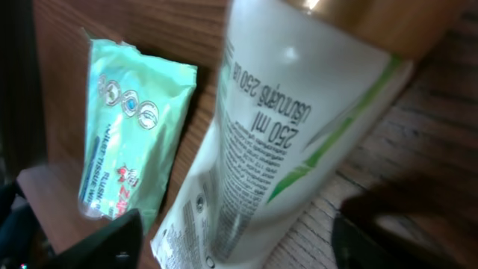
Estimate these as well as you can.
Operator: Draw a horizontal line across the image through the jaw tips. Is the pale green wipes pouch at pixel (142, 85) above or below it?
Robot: The pale green wipes pouch at pixel (142, 85) appears above the jaw tips in the image.
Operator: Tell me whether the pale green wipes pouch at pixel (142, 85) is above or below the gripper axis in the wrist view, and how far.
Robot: Moving 4 centimeters up aligns it.
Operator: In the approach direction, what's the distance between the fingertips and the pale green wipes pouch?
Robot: I'd say 5 centimeters.
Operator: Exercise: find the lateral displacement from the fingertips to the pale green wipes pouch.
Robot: Just about 5 centimeters to the left.
